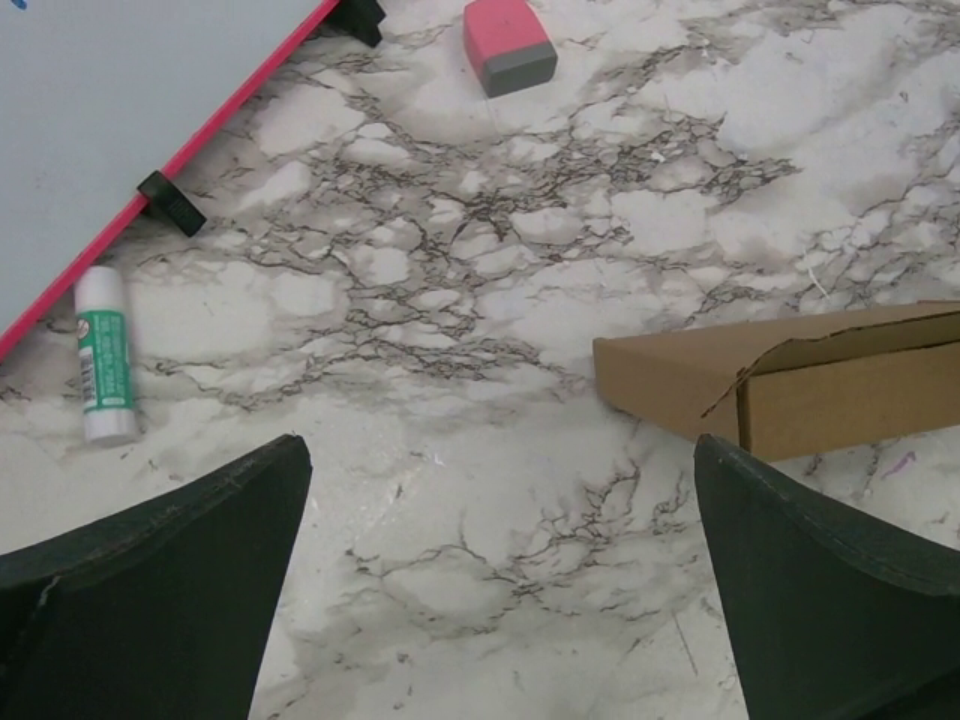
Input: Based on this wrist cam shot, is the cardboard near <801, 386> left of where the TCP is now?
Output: nope
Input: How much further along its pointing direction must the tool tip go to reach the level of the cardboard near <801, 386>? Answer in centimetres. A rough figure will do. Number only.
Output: 4
